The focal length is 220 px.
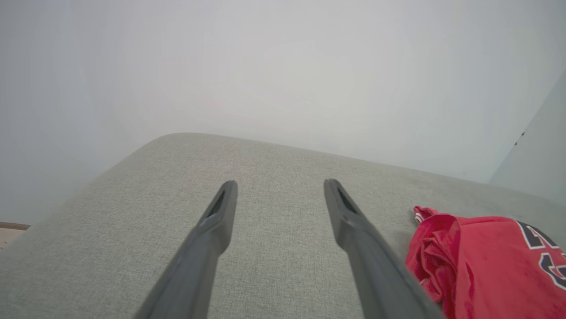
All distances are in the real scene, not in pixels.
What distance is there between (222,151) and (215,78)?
0.258 metres

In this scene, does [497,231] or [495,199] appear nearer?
[497,231]

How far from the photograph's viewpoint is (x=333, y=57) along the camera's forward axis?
55.3cm

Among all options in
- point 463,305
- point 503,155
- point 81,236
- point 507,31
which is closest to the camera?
point 463,305

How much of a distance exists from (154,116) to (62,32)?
28.9 centimetres

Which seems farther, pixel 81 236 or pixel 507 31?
pixel 507 31

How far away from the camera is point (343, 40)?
0.533 metres

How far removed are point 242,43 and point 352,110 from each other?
348 mm

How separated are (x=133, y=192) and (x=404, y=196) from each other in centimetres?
40.6

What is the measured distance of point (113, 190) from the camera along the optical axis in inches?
11.62

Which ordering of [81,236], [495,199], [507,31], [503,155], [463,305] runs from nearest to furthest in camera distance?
[463,305] → [81,236] → [495,199] → [507,31] → [503,155]

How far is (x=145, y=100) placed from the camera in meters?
0.611

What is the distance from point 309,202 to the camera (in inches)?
12.27

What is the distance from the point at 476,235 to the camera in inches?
8.39

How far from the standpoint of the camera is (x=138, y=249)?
221mm

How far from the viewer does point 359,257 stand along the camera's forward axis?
0.064 meters

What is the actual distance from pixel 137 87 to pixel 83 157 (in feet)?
1.014

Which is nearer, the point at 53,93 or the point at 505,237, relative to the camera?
the point at 505,237

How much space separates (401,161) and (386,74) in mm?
289

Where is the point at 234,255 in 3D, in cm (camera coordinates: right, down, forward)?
(-5.2, 11.0, 22.8)

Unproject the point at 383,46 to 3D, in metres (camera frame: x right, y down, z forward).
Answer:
(0.254, -0.269, 0.540)

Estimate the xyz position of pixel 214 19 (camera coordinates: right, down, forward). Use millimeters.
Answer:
(-163, -317, 510)

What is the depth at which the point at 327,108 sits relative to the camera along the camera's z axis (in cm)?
61.8
